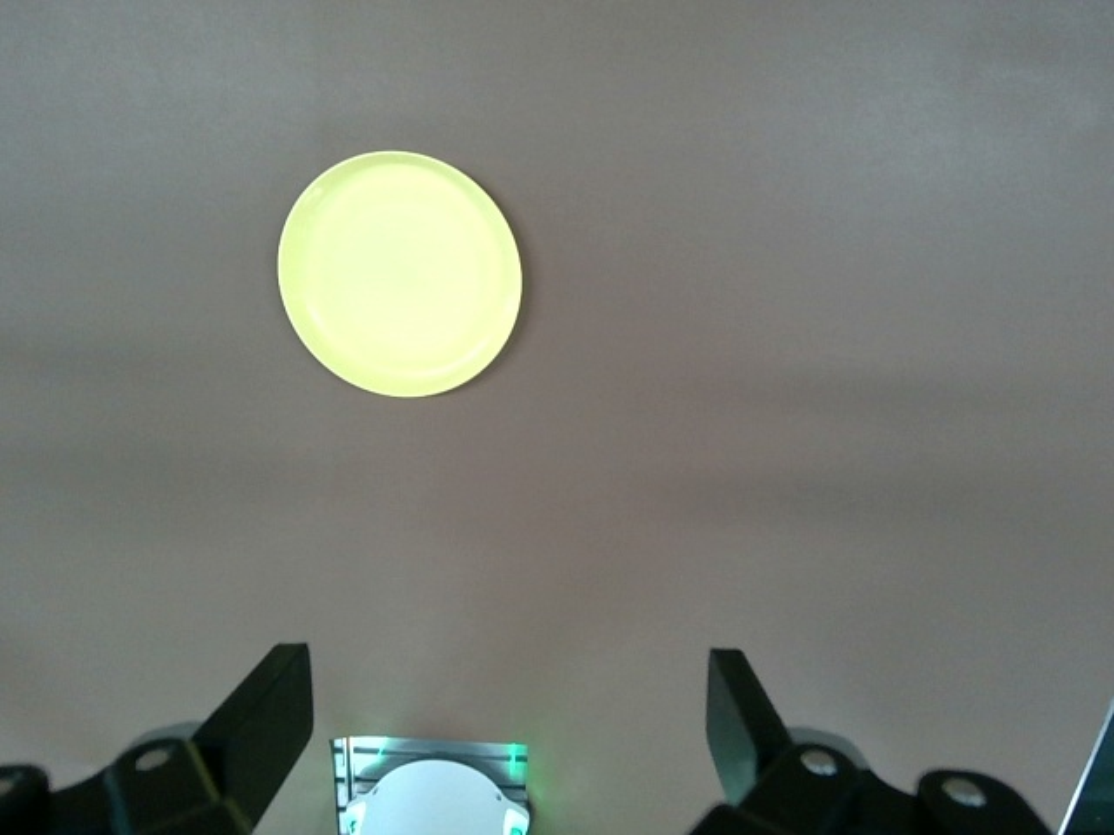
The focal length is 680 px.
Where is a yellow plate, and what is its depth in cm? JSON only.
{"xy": [401, 268], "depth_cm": 52.4}
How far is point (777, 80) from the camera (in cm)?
48.6
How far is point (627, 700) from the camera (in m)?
0.661
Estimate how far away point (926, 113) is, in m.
0.493
